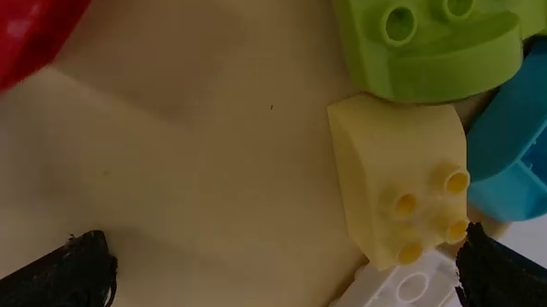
**I'm trying to aim at the pale yellow block near (x=398, y=154) — tell me the sideways and up/down shift. In centimetres, please.**
3.1 cm to the right and 2.3 cm up

**How far does the TCP still need to travel forward to reach the level of the pale yellow block near (x=398, y=154) (centimetres)?**
1.2 cm

